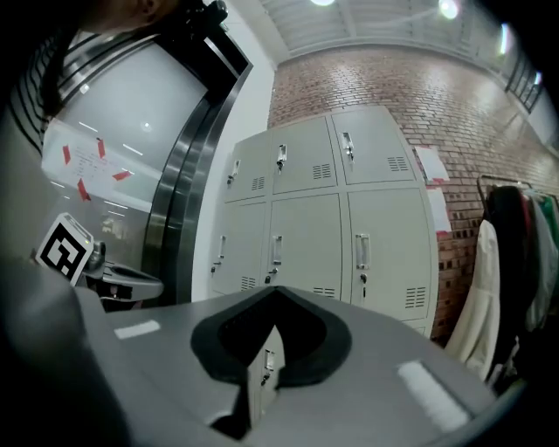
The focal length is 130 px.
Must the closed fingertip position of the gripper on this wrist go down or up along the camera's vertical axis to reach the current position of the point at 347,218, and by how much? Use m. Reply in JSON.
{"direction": "up", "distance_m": 0.062}

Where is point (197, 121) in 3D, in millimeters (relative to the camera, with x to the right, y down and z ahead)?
(-590, -714, 722)

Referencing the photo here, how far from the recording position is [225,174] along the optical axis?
2.418 ft

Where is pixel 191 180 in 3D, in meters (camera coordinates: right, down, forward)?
(-0.421, -0.195, 0.546)

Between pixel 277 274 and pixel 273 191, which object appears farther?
pixel 273 191

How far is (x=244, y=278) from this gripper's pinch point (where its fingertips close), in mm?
458

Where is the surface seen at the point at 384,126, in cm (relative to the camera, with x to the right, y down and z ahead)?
(46.2, -42.2, 41.6)

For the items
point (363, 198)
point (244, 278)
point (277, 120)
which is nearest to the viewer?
point (363, 198)

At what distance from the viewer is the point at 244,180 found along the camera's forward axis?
650mm

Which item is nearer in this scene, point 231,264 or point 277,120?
point 231,264

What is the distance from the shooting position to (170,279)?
1.476 ft

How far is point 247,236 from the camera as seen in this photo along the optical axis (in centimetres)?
54.9

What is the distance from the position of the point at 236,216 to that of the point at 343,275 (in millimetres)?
503

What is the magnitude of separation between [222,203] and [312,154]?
508mm

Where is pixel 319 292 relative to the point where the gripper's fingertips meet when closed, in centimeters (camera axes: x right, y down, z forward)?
(13.0, 17.4, 27.3)

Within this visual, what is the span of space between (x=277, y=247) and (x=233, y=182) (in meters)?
0.437

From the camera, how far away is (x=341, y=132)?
1.616ft

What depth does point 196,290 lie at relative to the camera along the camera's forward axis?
521 millimetres

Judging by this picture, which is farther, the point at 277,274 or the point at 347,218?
the point at 277,274

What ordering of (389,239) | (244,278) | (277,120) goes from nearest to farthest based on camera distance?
(389,239) → (244,278) → (277,120)

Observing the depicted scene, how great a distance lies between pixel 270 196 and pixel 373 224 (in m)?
0.400

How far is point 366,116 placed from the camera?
0.462 meters

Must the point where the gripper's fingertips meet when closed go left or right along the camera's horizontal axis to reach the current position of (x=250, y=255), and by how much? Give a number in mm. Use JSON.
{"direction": "left", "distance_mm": 115}

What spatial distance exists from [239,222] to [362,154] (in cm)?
59.2

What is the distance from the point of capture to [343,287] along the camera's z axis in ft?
1.167

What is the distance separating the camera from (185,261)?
487mm

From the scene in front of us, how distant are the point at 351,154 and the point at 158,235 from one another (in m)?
0.963
